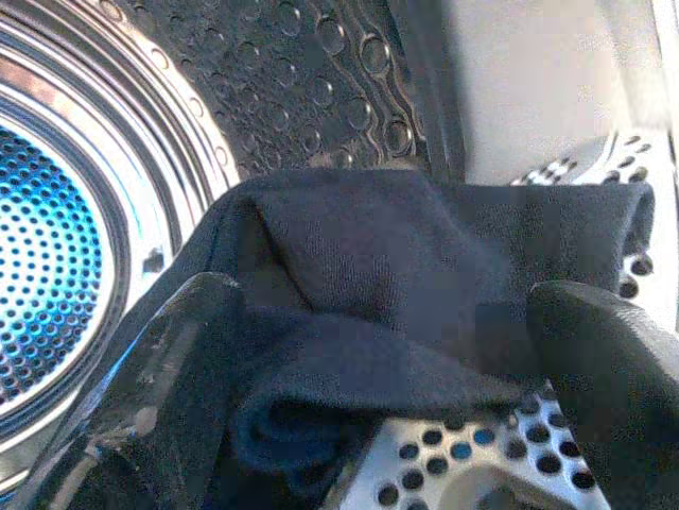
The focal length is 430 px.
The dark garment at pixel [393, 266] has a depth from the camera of 11 cm.
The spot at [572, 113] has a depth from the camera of 17 cm.
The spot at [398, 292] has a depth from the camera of 11 cm.
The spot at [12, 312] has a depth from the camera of 47 cm.
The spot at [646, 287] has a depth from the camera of 12 cm.
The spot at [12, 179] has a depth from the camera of 46 cm.
